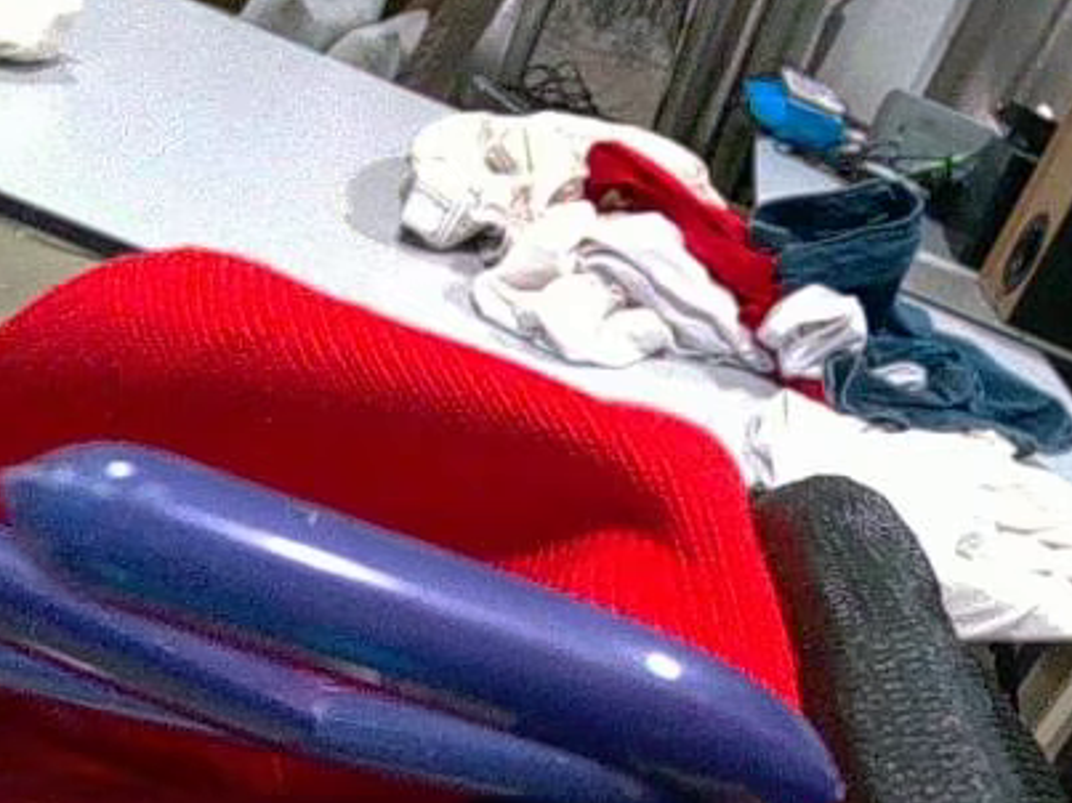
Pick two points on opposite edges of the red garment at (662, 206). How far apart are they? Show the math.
Actual span ≈ 19.0 cm
Opposite edges: (590, 149), (775, 297)
Span in the image = √((775 - 590)² + (297 - 149)²) = 237 px
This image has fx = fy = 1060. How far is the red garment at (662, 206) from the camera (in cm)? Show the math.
Distance from the camera = focal length · actual span / span in the image = 1060 · 19.0 / 237 = 85.0 cm
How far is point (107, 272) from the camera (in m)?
0.08
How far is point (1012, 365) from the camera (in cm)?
116.6
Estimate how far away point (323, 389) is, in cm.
7.2
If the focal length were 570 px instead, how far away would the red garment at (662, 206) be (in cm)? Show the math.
Distance from the camera = focal length · actual span / span in the image = 570 · 19.0 / 237 = 45.7 cm
